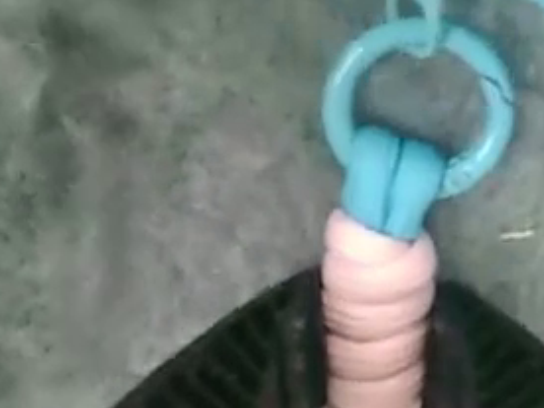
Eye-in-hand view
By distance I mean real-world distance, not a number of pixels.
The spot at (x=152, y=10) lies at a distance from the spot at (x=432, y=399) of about 6 centimetres.
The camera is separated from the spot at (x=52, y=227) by 12 centimetres.
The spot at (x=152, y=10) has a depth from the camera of 11 centimetres.
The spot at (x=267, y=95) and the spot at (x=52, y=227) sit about 3 centimetres from each other.
